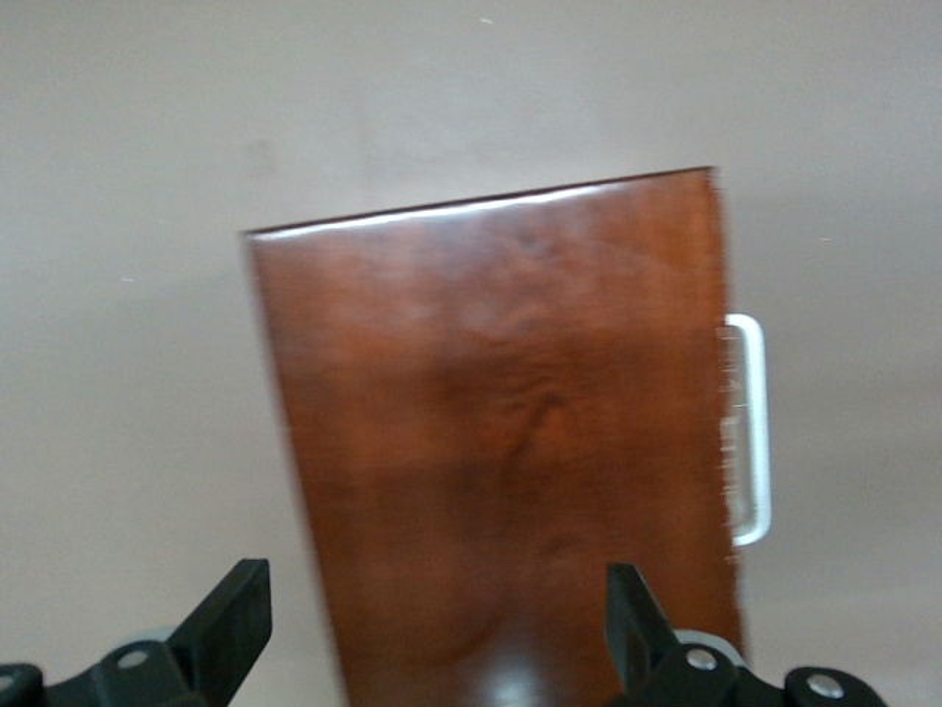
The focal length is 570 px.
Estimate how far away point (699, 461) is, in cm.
33.0
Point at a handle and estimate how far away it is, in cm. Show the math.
Location: (751, 533)
Opposite edges: (745, 315), (753, 542)
Size in pixels = √((753 - 745)² + (542 - 315)²) = 227 px
Real size ≈ 22.9 cm
Distance = focal length · real size / size in pixels = 570 · 22.9 / 227 = 57.5 cm
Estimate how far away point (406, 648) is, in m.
0.359
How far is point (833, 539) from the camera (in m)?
0.566
